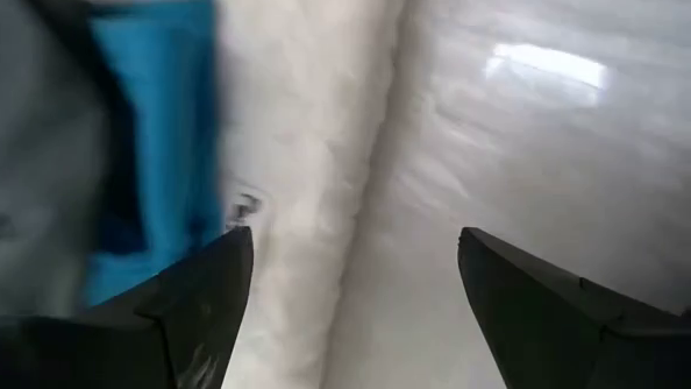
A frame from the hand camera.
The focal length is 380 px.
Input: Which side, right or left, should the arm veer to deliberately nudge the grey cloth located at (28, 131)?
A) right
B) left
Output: B) left
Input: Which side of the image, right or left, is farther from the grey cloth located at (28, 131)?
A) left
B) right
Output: B) right
